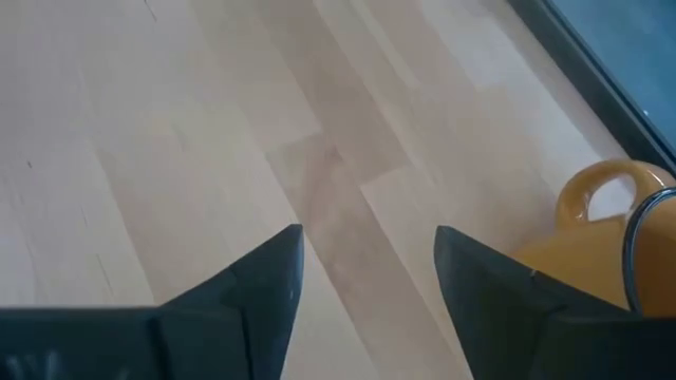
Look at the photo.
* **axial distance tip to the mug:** 3 inches
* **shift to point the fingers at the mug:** right 5 inches; down 2 inches
